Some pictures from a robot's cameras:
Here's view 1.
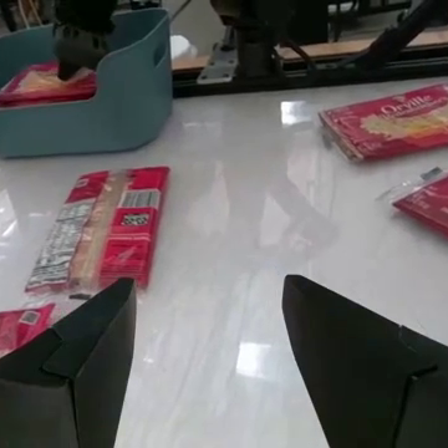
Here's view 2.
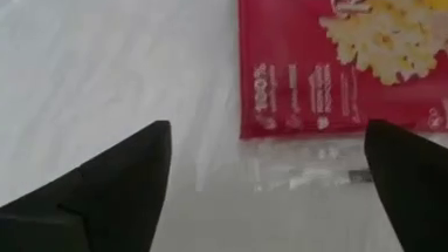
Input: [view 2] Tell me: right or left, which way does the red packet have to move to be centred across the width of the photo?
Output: Left.
